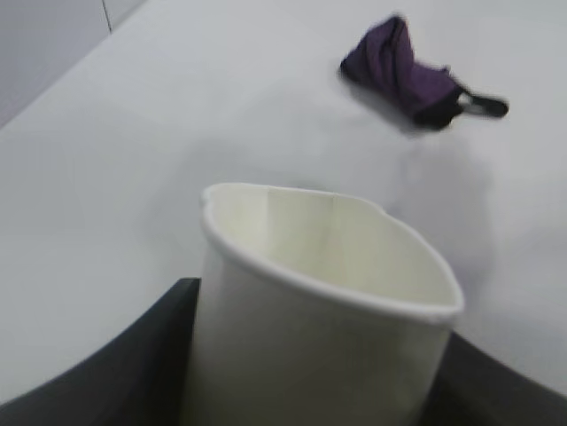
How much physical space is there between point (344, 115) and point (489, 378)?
0.902ft

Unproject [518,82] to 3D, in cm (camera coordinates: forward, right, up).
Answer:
(36.2, 18.0, 9.3)

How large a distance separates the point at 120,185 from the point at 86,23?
137mm

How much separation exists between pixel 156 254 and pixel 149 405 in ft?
0.648

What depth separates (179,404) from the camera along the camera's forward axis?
0.098 meters

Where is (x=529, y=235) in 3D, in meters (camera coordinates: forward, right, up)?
(0.289, 0.151, -0.022)

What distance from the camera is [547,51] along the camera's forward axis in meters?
0.384

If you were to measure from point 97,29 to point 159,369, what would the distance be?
340mm

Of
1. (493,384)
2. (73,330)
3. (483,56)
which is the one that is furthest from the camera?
(483,56)

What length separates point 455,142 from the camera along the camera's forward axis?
12.78 inches

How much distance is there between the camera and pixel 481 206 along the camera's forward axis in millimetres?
298

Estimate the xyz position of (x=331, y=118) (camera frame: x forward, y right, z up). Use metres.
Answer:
(0.331, 0.031, 0.060)

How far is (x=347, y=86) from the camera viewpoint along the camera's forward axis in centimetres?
34.9

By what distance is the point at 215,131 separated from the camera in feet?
1.044

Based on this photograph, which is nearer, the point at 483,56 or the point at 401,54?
the point at 401,54

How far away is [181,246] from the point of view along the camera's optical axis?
270 mm

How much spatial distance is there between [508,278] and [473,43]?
21.1 cm

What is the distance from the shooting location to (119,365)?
78mm

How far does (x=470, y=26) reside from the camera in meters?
0.396

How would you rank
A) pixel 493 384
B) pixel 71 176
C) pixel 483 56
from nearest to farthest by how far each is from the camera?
pixel 493 384 → pixel 71 176 → pixel 483 56

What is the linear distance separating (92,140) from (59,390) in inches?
10.79

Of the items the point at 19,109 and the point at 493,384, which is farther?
the point at 19,109

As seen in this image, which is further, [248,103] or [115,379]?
[248,103]
